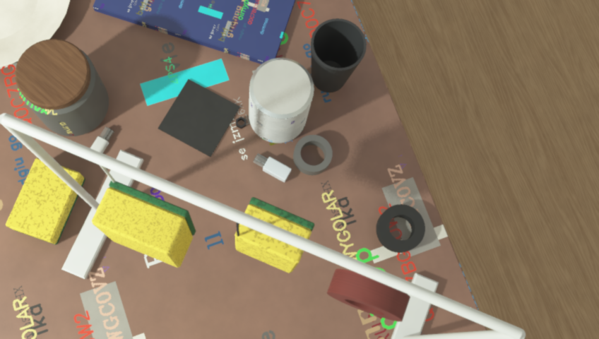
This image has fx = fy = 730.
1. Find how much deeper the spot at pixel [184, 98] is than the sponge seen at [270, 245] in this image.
12.9 inches
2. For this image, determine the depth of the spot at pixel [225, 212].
20.1 inches
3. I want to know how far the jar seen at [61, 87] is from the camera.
31.8 inches
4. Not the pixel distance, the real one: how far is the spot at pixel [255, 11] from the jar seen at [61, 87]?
11.0 inches
